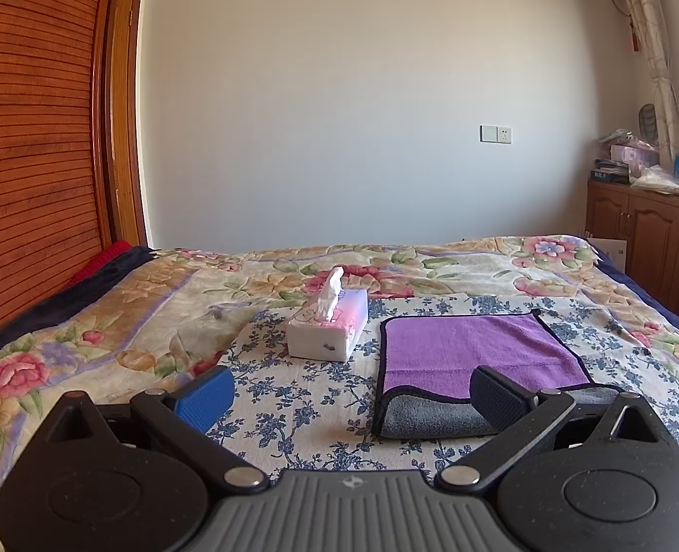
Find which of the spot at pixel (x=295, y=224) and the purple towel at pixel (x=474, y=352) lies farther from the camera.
The spot at pixel (x=295, y=224)
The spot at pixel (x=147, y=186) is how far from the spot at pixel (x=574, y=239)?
203 centimetres
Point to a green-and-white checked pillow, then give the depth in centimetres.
Can't see any green-and-white checked pillow
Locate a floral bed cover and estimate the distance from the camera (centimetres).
(x=105, y=337), 56 centimetres
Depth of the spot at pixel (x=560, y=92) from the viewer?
149 centimetres
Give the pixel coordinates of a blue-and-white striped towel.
Not in the image
